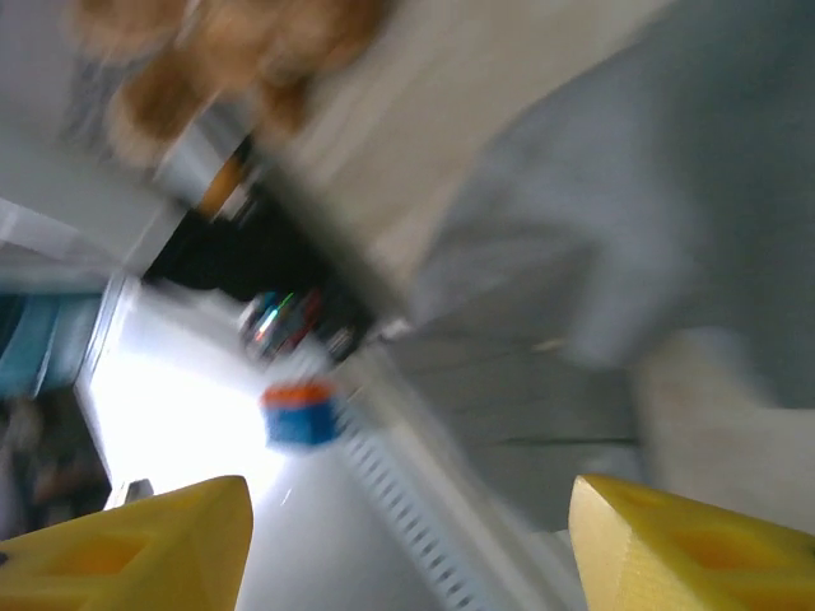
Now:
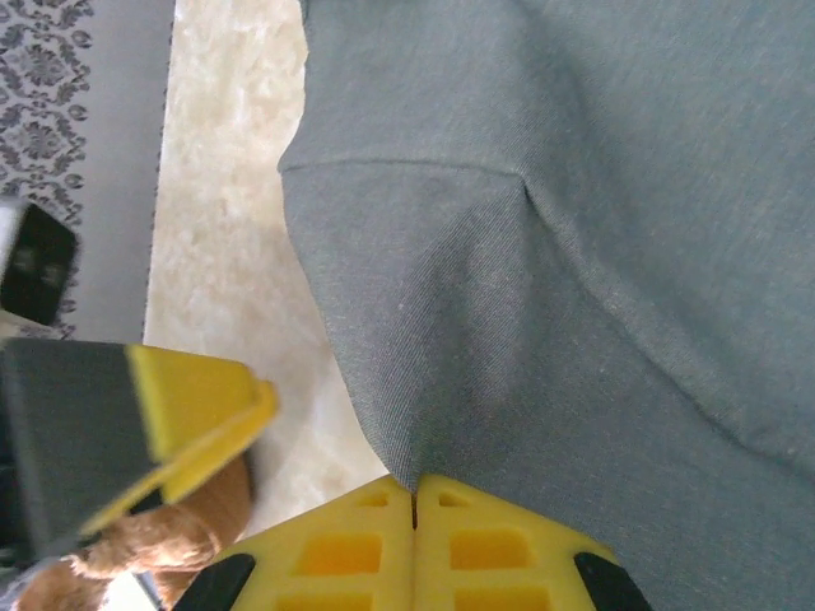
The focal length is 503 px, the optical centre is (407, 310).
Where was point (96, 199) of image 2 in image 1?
out of view
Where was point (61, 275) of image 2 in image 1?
out of view
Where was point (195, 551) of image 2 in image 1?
[333, 17]
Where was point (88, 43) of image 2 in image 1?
out of view
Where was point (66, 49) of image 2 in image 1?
out of view
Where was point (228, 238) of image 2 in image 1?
out of view
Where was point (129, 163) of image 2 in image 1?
out of view
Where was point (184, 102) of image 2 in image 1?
out of view
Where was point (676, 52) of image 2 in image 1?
out of view
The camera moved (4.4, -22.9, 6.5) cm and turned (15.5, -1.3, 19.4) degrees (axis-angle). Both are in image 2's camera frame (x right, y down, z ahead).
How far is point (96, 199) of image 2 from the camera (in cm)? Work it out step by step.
Match in image 1: out of view, so can't triangulate
Depth by eye ≈ 46.3 cm
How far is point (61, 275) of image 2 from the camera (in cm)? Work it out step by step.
Match in image 1: out of view, so can't triangulate
Depth by eye ≈ 20.6 cm
